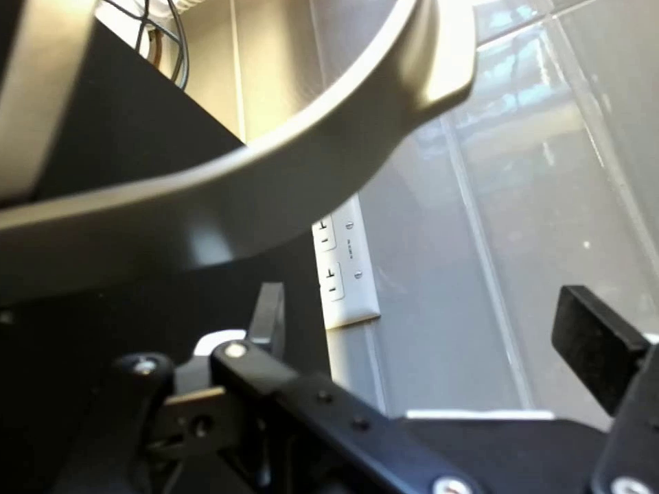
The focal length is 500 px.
the silver handle at (292, 179) depth (m):
0.093
Euclidean distance the silver handle at (292, 179) to the surface at (93, 448) (m):
0.058
the surface at (27, 49) depth (from camera) (m):
0.071
further back: the surface at (180, 131) or the surface at (23, 227):
surface at (180, 131)
the surface at (79, 149) or the surface at (234, 75) in front:
surface at (79, 149)
spatial distance the surface at (27, 49) to the surface at (23, 227) (m):
0.031
depth of the surface at (93, 448) (m):
0.085
range to the surface at (471, 441) (m):
0.090
